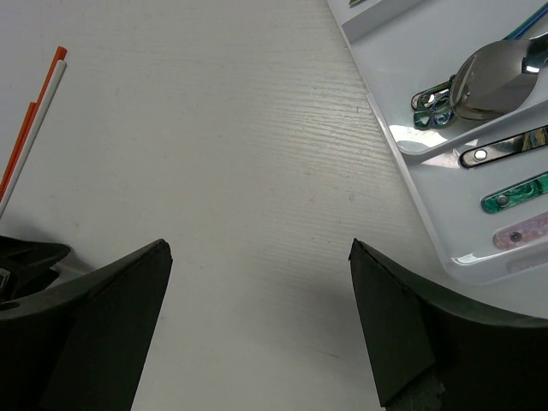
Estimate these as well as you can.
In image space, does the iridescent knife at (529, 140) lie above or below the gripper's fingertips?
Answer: Above
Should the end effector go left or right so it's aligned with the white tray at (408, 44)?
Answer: Right
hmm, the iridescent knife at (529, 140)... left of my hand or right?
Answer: Right
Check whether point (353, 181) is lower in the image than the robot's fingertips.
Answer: No
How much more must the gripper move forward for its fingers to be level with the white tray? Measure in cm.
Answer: 16.1cm
